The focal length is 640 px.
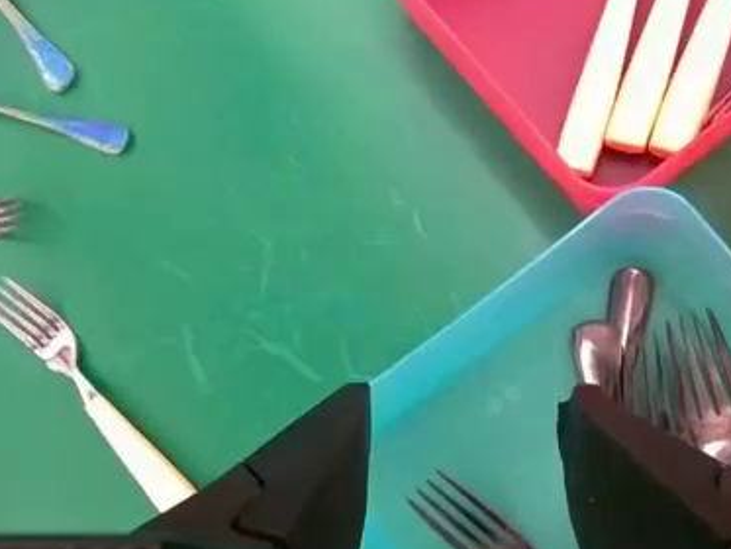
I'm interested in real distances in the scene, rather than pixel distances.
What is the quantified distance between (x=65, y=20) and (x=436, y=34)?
0.25 m

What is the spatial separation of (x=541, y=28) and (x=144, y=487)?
0.30 m

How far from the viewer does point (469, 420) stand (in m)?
0.29

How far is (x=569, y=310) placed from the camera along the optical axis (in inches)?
11.15

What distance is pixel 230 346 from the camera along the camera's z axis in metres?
0.33

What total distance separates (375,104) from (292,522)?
296 millimetres

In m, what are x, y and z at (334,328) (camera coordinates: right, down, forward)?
(-0.015, 0.027, 0.318)

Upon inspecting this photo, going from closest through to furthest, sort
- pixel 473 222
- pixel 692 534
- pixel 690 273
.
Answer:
pixel 692 534 < pixel 690 273 < pixel 473 222

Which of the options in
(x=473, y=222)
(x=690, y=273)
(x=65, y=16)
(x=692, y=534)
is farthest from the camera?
(x=65, y=16)

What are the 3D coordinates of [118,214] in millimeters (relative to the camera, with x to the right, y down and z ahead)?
(-139, -33, 373)

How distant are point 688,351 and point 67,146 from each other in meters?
0.36

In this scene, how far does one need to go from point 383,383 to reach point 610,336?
4.01 inches

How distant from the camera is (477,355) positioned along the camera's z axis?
0.956ft

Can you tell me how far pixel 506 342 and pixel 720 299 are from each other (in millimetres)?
92

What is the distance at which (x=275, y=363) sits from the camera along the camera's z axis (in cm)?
32.4

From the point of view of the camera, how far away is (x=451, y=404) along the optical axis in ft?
0.95

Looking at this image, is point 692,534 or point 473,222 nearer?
point 692,534

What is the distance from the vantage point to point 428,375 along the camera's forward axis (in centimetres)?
29.1

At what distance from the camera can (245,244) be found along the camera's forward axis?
343 mm

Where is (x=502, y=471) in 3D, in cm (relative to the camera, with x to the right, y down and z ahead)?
(6.1, 8.8, 27.7)

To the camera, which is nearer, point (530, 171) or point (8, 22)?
point (530, 171)

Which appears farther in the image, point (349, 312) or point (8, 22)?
point (8, 22)

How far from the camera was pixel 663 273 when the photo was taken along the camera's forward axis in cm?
27.2
